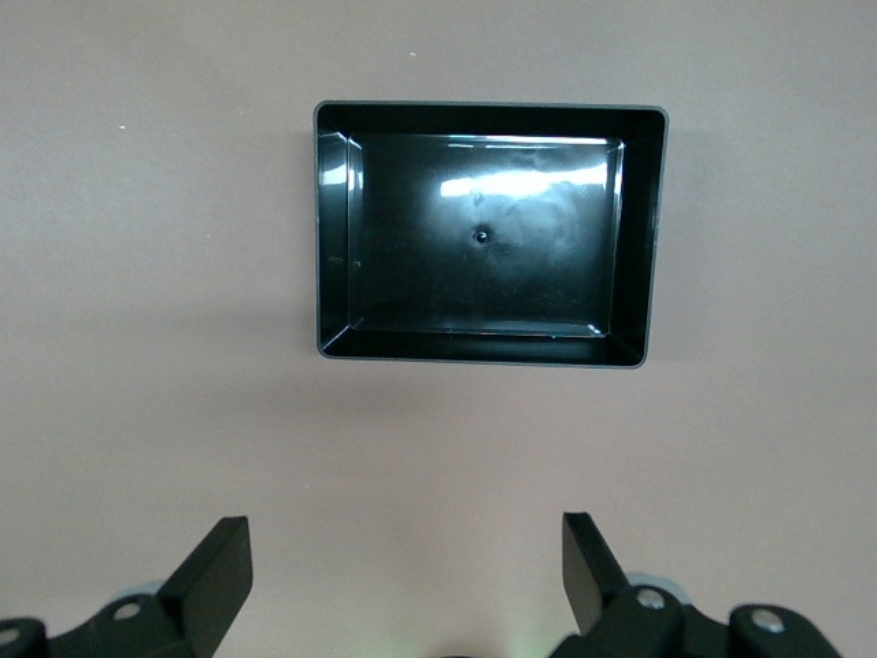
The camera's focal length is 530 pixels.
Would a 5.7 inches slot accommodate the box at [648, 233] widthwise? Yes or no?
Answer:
no
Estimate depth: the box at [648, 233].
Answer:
20.5 inches
